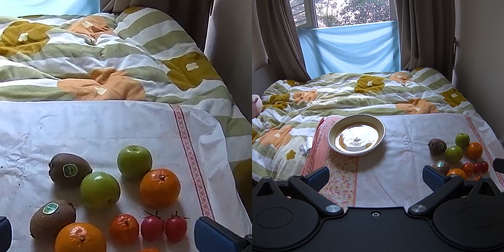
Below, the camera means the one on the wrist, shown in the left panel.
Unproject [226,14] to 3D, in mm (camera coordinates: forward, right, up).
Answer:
(1340, 524, 580)

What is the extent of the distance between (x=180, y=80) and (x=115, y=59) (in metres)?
0.252

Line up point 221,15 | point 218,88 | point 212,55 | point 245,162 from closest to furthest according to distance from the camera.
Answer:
point 245,162, point 218,88, point 221,15, point 212,55

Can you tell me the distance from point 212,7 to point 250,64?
1.668ft

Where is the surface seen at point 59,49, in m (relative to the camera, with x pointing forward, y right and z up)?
(1.039, -0.243, 0.293)

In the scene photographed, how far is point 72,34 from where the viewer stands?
1108 mm

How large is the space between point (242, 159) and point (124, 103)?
1.237ft

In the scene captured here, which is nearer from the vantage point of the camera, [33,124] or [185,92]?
[33,124]

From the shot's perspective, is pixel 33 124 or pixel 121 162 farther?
pixel 33 124

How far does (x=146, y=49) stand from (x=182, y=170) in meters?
0.851

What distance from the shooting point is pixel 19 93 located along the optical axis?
0.882m

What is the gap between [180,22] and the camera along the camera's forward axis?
1.551 meters

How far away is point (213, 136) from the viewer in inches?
20.14

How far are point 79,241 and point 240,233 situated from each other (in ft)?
0.689

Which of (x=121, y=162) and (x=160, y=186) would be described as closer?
(x=160, y=186)

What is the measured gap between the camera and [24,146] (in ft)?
1.572

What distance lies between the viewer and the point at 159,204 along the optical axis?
39.4 centimetres

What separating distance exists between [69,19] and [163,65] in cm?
61.9

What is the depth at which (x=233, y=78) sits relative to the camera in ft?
4.328

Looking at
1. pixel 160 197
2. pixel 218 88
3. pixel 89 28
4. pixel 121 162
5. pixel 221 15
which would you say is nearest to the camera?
pixel 160 197

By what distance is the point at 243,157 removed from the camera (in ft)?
2.431

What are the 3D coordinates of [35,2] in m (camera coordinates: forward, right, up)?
(1.563, -0.530, 0.760)

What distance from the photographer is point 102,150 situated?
1.614 ft
